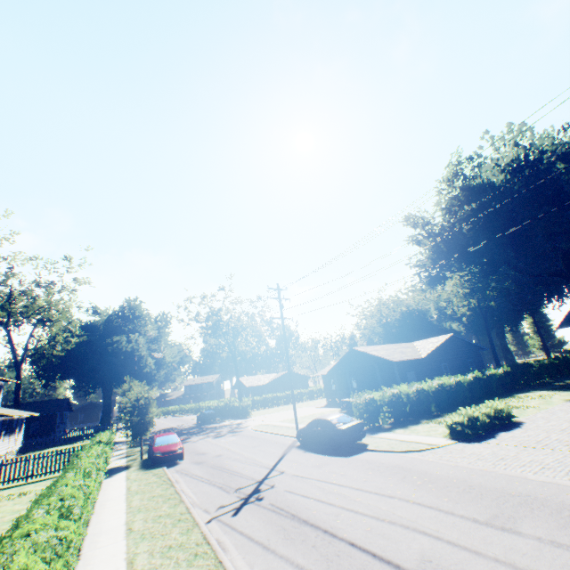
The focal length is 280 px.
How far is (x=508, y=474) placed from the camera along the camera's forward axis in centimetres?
930

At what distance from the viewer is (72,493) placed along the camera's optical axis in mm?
7898

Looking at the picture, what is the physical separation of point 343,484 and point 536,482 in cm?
589

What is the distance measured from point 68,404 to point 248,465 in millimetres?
53062

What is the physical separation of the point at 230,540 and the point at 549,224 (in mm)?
49259

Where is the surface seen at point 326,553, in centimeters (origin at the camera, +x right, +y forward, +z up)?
(95, 655, -617)

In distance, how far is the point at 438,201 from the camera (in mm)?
45094

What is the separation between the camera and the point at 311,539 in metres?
7.23

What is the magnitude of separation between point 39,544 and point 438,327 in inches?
2659

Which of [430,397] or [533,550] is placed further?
[430,397]

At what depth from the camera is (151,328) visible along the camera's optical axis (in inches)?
2721

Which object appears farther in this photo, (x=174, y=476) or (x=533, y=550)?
(x=174, y=476)

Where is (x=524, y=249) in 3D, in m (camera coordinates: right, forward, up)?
(30.26, 36.06, 4.45)

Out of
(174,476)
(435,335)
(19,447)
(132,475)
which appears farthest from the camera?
(435,335)

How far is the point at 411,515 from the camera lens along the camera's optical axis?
767 centimetres

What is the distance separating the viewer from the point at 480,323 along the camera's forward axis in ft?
219

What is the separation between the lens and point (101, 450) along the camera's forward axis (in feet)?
49.3

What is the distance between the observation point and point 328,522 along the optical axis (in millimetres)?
7941

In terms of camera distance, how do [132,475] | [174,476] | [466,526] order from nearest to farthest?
[466,526]
[174,476]
[132,475]

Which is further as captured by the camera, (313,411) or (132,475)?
(313,411)

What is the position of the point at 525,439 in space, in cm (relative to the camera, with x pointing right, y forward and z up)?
(1075, 1277, -692)

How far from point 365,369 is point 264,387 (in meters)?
34.8

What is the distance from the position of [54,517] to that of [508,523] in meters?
10.1
